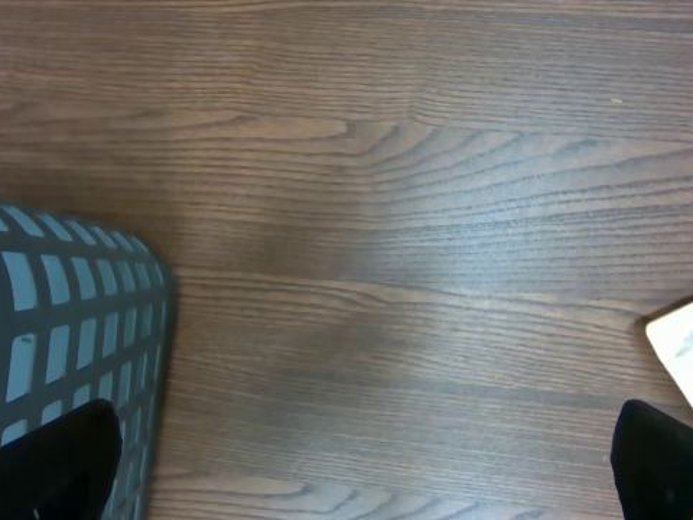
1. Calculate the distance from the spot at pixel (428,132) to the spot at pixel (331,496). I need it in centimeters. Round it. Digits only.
29
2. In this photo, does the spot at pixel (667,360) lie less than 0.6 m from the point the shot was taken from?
Yes
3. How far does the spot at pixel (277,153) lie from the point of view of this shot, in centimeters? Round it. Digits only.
37
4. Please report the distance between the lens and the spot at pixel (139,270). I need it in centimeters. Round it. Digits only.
30
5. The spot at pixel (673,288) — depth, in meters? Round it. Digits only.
0.34
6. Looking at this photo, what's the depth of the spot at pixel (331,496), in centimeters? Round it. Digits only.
37
